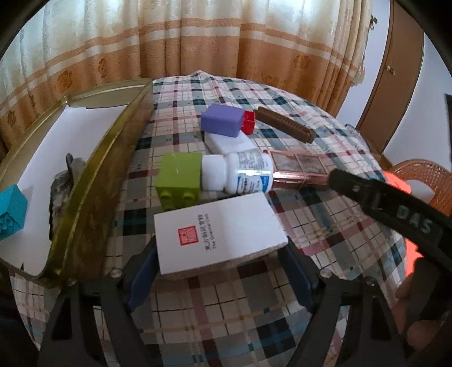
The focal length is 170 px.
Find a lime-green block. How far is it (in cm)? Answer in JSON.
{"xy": [178, 185], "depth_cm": 11.5}
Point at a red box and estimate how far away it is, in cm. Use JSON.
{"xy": [250, 117], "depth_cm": 20.9}
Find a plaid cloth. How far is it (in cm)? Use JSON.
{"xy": [240, 316], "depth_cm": 8.9}
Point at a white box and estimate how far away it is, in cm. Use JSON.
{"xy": [223, 233], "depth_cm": 9.7}
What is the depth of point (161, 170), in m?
0.123
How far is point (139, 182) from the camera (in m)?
0.153
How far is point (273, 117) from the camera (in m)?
0.228
